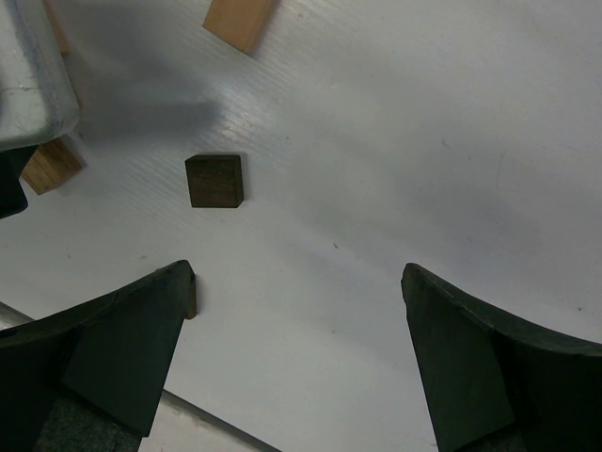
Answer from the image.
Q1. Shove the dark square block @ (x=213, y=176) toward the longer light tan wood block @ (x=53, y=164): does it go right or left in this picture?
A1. Left.

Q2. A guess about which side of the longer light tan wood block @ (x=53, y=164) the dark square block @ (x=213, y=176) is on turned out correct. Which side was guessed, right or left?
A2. Right.

